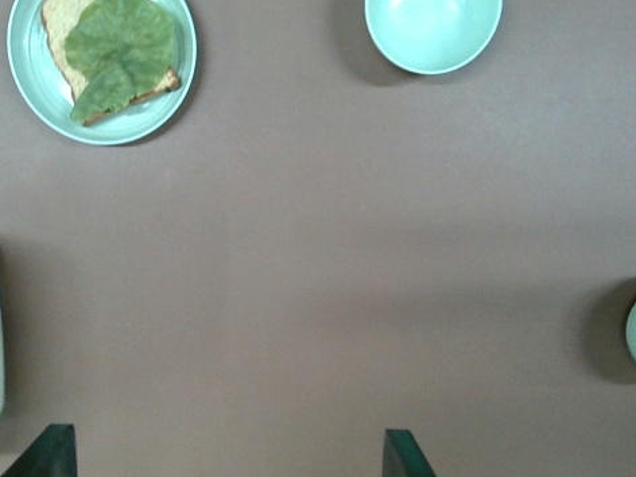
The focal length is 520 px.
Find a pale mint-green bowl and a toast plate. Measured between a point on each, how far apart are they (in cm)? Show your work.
Pale mint-green bowl: at (434, 4), depth: about 54.9 cm
Toast plate: at (41, 85), depth: about 56.4 cm
Offset across the image: about 43.0 cm
Depth offset = 56.4 - 54.9 = 1.5 cm
Straight-line distance = sqrt(offset across the image^2 + depth offset^2) = sqrt(43.0^2 + 1.5^2) = 43.0 cm
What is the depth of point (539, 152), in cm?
59.0
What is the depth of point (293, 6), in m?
0.56
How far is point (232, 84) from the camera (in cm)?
57.6
